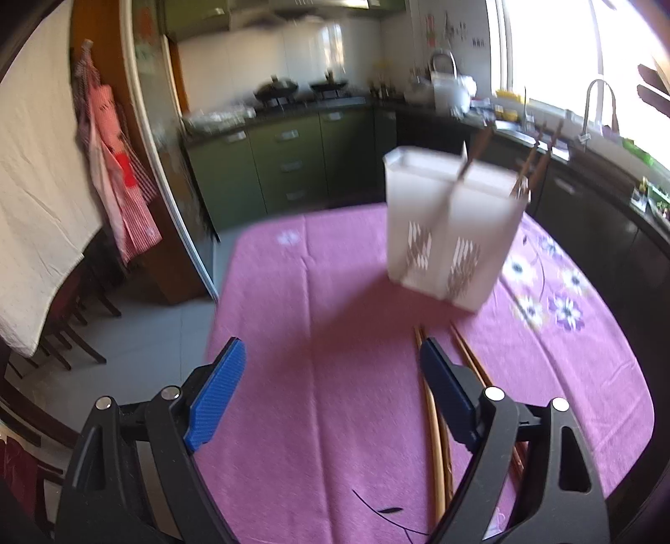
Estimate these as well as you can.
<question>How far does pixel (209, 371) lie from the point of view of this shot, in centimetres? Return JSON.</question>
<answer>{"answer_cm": 8.5}</answer>
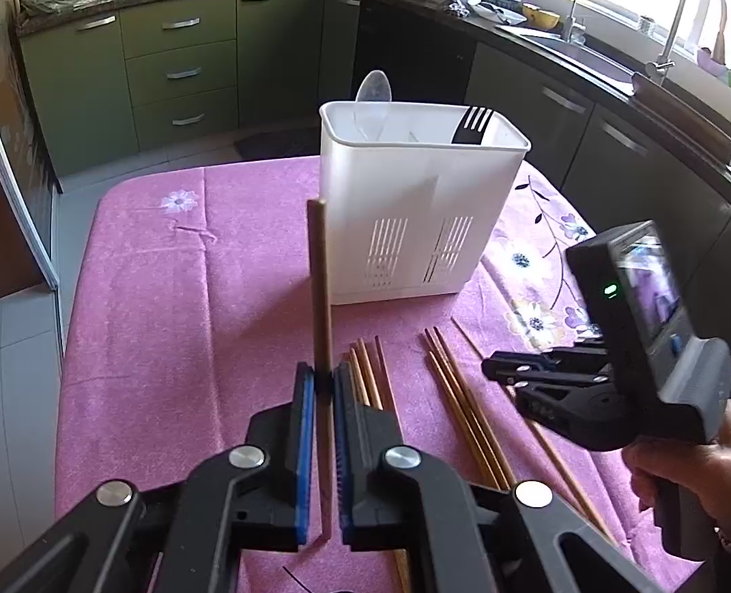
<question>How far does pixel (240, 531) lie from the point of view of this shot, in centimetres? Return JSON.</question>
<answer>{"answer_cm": 6.7}</answer>
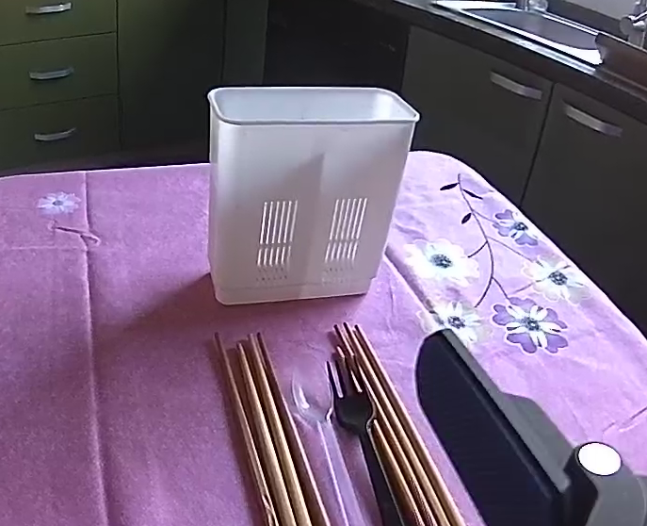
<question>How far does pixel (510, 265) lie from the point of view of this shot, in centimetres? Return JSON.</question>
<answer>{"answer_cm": 55.9}</answer>
